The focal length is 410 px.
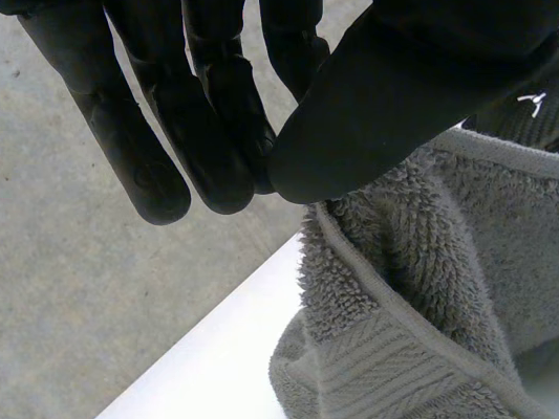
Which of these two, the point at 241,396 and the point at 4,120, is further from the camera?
the point at 4,120

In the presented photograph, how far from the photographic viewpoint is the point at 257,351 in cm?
51.7

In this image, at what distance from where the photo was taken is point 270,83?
2.545 ft

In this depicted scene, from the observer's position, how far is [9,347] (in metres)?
0.612

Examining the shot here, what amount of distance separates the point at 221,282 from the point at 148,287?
0.128 m

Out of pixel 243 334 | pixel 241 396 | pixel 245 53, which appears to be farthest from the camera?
pixel 245 53

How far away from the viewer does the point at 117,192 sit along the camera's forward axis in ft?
2.206

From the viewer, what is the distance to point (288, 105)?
2.596 ft

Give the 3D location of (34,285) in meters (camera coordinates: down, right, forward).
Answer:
(0.118, -0.380, 0.625)

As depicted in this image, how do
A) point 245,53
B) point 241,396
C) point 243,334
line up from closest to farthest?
point 241,396
point 243,334
point 245,53

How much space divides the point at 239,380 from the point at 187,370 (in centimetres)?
14.0

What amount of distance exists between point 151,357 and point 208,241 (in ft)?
0.723

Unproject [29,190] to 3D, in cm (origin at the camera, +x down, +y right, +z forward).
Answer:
(-3.0, -38.4, 62.3)

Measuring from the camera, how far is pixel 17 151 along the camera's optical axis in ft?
2.021

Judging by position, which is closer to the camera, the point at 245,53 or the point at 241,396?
the point at 241,396

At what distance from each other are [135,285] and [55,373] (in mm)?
181

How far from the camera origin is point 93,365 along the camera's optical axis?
65.8 cm

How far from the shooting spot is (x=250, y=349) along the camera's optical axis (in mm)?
533

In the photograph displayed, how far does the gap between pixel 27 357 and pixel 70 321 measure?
0.263 ft

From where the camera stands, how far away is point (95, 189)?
0.659 m

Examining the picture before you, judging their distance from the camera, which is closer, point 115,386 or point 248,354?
point 248,354

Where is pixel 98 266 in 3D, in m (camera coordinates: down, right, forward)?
(0.093, -0.295, 0.661)

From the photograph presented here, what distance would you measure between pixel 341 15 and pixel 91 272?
0.679 meters
